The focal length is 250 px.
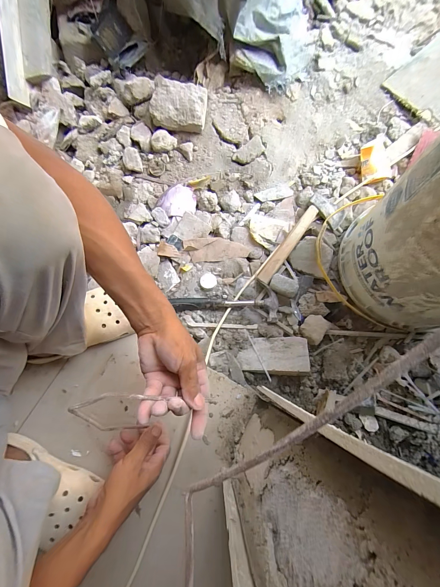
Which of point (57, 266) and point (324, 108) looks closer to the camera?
point (57, 266)

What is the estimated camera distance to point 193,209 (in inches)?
26.34

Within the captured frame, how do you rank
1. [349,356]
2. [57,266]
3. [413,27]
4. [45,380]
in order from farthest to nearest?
[413,27]
[349,356]
[45,380]
[57,266]

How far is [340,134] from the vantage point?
29.00 inches

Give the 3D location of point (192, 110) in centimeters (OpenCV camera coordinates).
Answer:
(-7.0, -47.6, 66.3)

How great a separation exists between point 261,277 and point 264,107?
0.491 m

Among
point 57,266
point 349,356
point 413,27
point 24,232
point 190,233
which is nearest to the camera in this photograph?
point 24,232

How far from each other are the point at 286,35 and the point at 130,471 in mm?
1005

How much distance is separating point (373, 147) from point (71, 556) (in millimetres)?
961

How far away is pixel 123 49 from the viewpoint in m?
0.722

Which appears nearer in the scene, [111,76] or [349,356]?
[349,356]

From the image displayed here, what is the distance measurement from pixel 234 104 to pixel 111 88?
0.352 m

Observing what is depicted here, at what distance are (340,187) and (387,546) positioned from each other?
2.421 feet

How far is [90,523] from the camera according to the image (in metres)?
0.312

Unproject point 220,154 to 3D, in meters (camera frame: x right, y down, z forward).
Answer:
(0.001, -0.380, 0.700)

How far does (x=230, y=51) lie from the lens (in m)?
0.671

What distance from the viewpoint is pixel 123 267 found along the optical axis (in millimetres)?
318

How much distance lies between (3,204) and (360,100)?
970 mm

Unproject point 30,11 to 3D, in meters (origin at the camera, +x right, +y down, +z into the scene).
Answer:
(-0.451, -0.669, 0.604)

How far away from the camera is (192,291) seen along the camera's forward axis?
624 mm

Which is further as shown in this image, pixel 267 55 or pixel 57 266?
pixel 267 55

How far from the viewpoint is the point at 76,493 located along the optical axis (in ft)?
1.339

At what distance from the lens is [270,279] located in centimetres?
61.0
